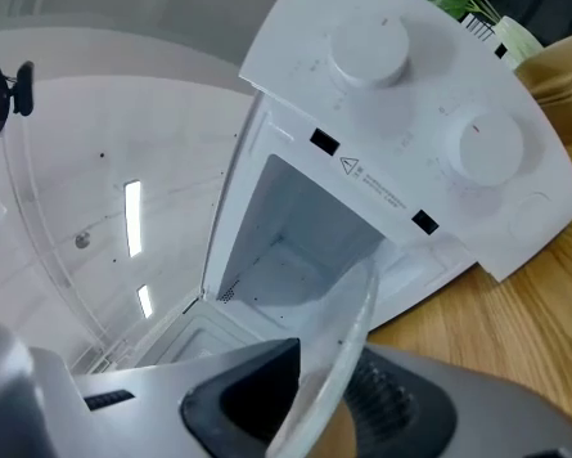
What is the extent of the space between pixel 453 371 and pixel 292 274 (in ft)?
1.387

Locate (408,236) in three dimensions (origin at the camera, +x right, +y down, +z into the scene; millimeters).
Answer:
(101, 5, 142)

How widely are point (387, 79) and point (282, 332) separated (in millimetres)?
387

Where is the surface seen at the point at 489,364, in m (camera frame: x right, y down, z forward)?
(0.139, 0.094, 0.071)

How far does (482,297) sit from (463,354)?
0.175ft

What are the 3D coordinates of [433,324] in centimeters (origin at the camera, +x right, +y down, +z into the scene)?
(14.6, 9.6, 14.5)

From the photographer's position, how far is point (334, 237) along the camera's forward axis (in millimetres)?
446

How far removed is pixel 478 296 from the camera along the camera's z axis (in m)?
0.114

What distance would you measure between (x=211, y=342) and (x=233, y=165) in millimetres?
269

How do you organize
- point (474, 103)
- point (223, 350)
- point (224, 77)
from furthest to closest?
point (224, 77) → point (223, 350) → point (474, 103)

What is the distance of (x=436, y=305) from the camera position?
15.8cm

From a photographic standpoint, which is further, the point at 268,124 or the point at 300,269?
the point at 300,269

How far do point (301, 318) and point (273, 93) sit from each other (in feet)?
1.286

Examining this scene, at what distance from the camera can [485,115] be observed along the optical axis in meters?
0.058

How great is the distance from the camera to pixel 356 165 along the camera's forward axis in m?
0.137

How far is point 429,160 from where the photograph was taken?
3.68 inches

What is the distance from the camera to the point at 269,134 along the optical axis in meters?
0.157

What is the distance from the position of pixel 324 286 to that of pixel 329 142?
1.309 feet

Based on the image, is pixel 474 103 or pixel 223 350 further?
pixel 223 350

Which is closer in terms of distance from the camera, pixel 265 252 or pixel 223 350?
pixel 223 350

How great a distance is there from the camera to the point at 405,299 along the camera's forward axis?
0.169m

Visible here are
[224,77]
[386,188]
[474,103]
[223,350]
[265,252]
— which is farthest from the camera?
[224,77]

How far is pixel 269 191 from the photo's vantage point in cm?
21.1
